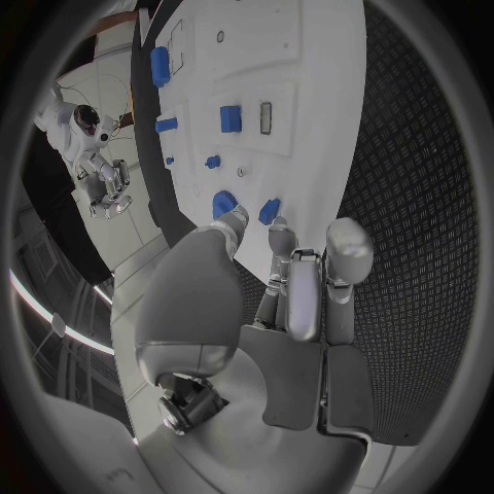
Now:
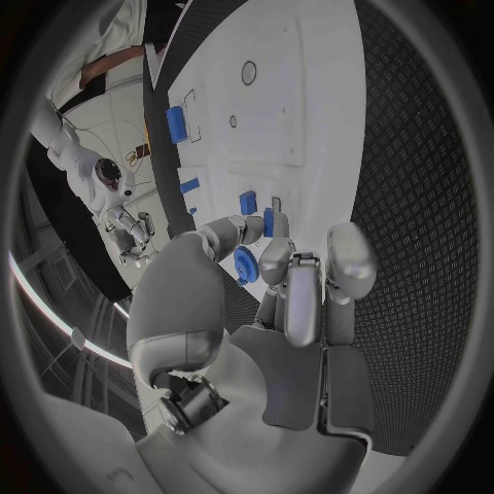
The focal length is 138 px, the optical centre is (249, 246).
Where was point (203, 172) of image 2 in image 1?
[182, 107]
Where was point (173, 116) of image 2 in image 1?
[157, 54]
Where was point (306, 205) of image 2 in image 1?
[303, 107]
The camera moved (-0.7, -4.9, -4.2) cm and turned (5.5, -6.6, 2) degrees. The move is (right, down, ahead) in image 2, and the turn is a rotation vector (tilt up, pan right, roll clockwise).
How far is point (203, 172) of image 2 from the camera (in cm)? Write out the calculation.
In image 1: (182, 107)
Lens distortion: too large to triangulate
Depth by eye ≈ 22.6 cm
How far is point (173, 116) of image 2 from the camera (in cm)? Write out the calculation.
In image 1: (157, 54)
Lens distortion: too large to triangulate
Depth by eye ≈ 19.9 cm
